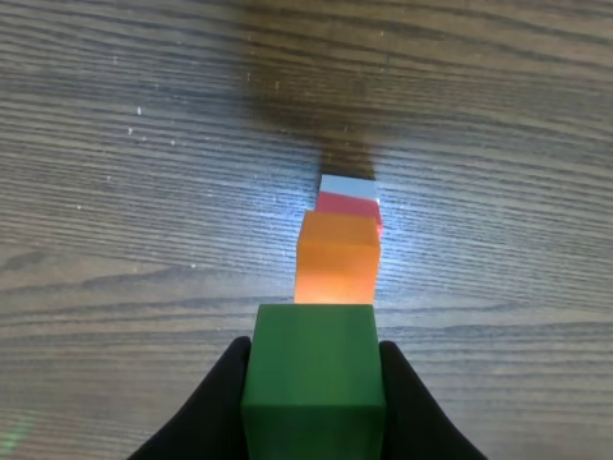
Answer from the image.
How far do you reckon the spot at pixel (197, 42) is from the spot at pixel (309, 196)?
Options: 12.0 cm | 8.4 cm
8.4 cm
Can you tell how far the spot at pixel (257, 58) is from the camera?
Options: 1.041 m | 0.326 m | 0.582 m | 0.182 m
0.182 m
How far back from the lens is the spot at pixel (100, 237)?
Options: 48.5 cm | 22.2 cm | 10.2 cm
22.2 cm
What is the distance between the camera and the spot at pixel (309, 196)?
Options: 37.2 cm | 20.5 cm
20.5 cm
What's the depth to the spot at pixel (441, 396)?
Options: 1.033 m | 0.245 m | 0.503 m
0.245 m
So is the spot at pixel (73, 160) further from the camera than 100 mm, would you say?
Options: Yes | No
Yes
